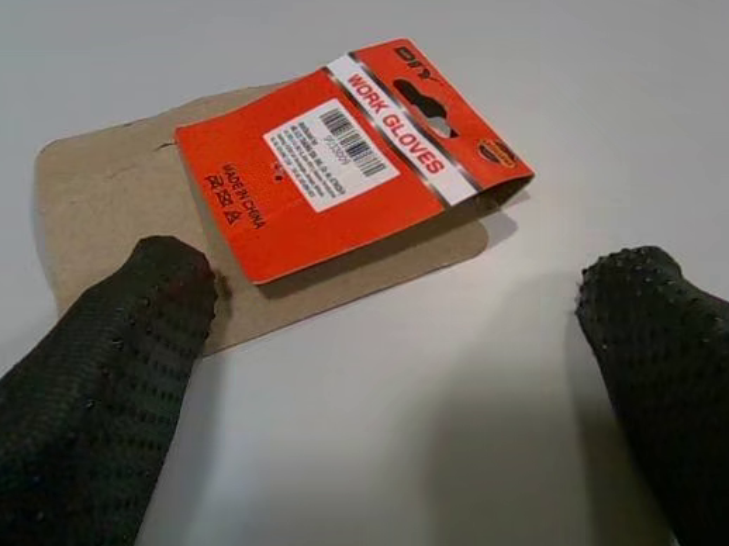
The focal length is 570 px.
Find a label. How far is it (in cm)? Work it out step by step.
Pixel: (324, 151)
Opposite edges: (293, 180), (364, 132)
Size in pixels = √((364 - 293)² + (180 - 132)²) = 86 px
Real size ≈ 1.7 cm
Distance from the camera = focal length · real size / size in pixels = 570 · 1.7 / 86 = 11.3 cm
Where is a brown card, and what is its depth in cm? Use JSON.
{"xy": [111, 186], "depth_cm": 12.2}
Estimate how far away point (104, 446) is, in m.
0.065
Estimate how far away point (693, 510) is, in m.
0.071
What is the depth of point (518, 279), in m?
0.111
